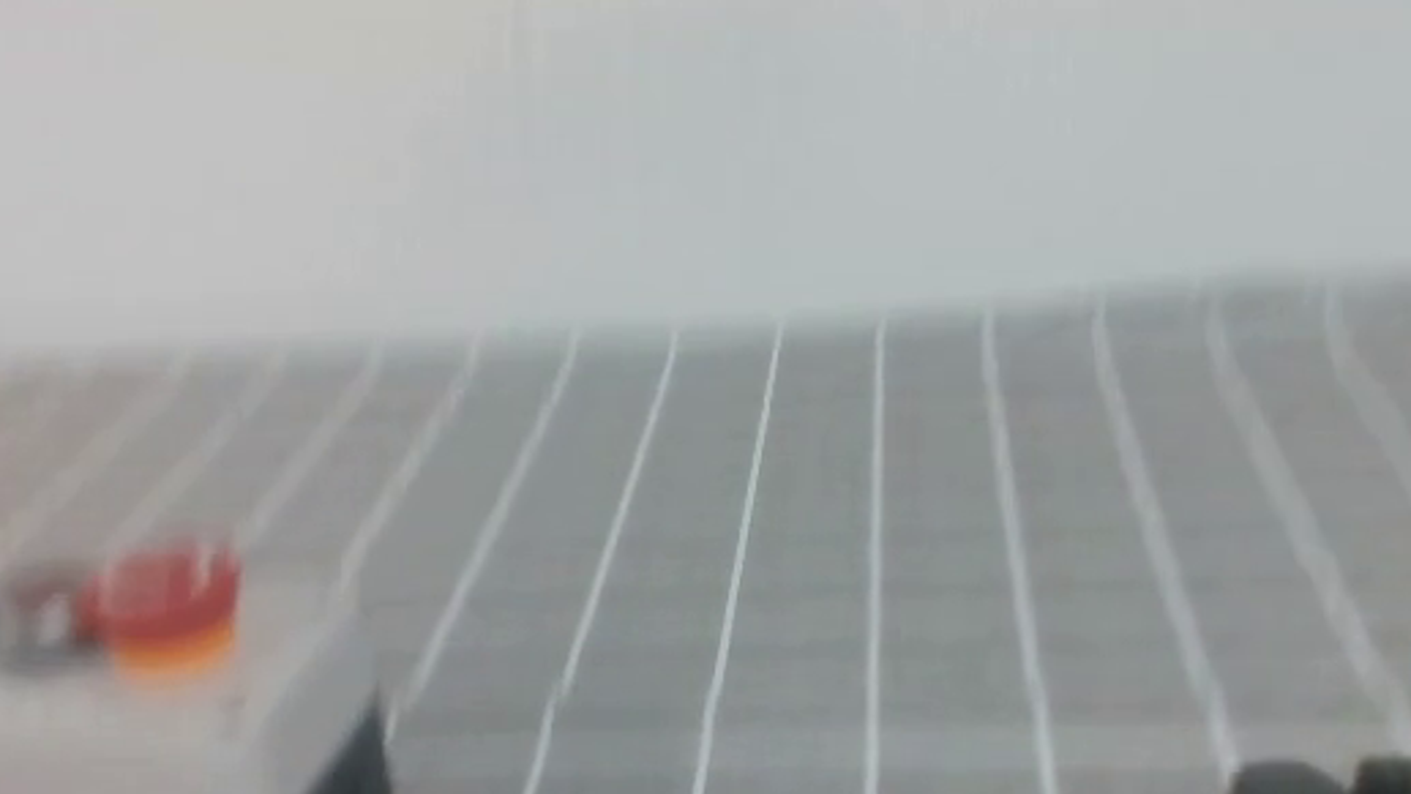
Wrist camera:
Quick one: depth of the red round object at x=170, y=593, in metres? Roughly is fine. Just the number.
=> 0.40
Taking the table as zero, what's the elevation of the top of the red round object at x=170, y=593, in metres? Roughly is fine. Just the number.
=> 0.09
